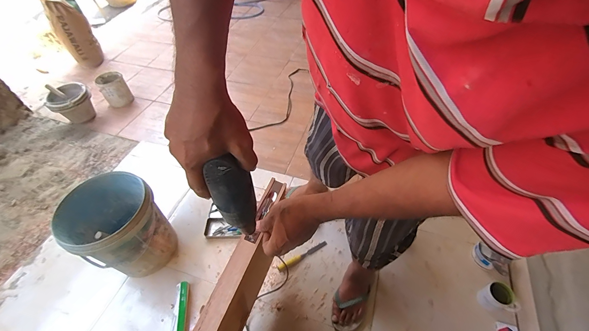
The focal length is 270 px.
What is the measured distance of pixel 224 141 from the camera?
304 millimetres

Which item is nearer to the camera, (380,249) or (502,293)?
(380,249)

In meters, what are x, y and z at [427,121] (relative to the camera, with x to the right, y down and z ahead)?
(0.114, -0.038, 0.233)

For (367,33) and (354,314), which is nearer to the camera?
(367,33)

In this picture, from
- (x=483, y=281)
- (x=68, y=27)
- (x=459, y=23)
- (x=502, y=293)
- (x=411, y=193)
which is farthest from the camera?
(x=68, y=27)

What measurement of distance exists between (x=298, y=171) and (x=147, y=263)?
32.68 inches

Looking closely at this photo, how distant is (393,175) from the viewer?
365 millimetres

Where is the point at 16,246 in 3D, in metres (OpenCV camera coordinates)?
(-1.308, 0.379, 1.271)

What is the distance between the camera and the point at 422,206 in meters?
0.334

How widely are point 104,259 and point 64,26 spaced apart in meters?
2.112

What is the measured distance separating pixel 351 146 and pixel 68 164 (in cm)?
180.5

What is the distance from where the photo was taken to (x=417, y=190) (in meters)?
0.333

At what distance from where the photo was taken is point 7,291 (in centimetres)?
115.1

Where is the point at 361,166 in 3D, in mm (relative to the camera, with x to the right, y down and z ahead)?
(135, 1, 549)

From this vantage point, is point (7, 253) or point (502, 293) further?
point (7, 253)

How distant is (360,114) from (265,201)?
1.008 ft

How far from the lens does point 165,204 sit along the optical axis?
181.5cm

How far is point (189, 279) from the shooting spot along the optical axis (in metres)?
1.144

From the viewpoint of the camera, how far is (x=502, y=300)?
0.951 metres

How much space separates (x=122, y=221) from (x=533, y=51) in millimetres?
1391

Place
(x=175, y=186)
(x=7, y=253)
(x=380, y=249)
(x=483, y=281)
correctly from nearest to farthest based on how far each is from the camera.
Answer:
(x=380, y=249)
(x=483, y=281)
(x=7, y=253)
(x=175, y=186)

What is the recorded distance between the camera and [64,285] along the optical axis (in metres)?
1.197

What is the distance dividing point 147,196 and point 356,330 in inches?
35.28
